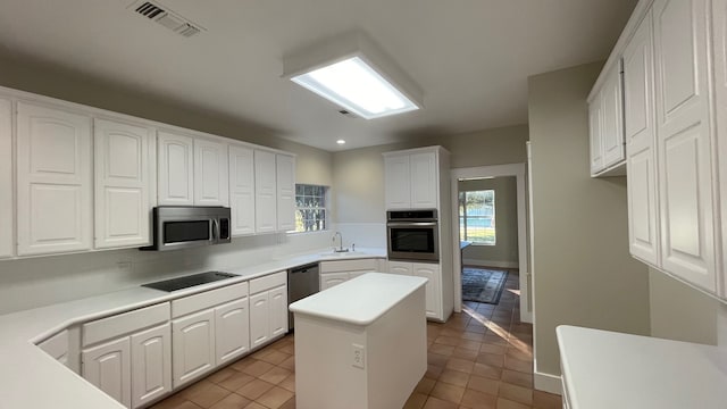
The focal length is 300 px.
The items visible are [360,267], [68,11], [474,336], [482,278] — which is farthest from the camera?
[482,278]

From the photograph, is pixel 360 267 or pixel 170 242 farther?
pixel 360 267

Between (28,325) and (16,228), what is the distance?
2.02 ft

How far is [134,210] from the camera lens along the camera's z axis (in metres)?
2.49

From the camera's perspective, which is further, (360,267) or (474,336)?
(360,267)

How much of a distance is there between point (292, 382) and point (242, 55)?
9.00ft

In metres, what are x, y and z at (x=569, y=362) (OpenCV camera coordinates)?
(0.86, 0.66, 1.23)

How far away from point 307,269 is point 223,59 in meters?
2.60

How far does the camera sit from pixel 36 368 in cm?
126

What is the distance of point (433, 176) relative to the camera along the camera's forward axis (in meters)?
4.01

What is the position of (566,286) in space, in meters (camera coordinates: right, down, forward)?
(1.65, 0.67, 2.41)

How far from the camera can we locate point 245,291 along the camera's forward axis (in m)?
3.08

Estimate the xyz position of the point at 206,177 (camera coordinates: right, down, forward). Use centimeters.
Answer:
(-164, -28, 310)

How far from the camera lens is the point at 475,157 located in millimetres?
4309

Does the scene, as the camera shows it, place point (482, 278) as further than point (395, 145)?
Yes

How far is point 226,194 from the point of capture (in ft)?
10.8

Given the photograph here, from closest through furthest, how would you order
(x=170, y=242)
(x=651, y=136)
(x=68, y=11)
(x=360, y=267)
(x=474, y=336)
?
1. (x=651, y=136)
2. (x=68, y=11)
3. (x=170, y=242)
4. (x=474, y=336)
5. (x=360, y=267)

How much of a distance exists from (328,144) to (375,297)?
3272mm

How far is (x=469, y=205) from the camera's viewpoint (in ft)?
26.0

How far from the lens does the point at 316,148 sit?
5.11 m

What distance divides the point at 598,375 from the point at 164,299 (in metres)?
2.80

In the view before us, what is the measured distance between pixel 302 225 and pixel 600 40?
4169mm

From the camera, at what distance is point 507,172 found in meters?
4.09
